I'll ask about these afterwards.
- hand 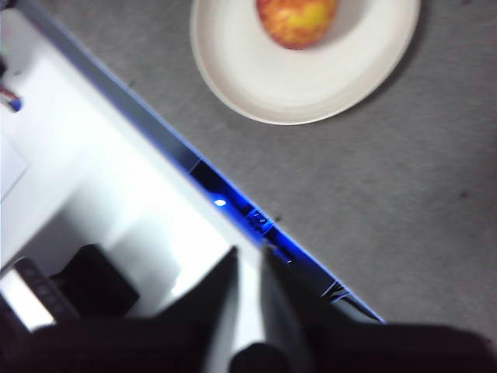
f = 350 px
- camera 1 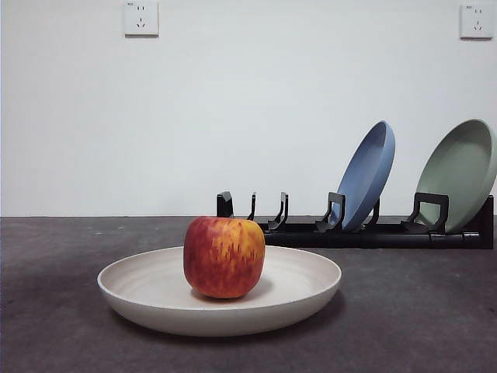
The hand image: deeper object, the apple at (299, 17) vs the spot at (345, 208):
spot at (345, 208)
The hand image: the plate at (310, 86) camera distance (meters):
0.332
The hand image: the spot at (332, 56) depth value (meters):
0.327
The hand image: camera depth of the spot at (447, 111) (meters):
0.303
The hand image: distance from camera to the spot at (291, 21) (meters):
0.282
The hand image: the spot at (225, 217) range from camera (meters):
0.361
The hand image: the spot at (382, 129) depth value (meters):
0.318
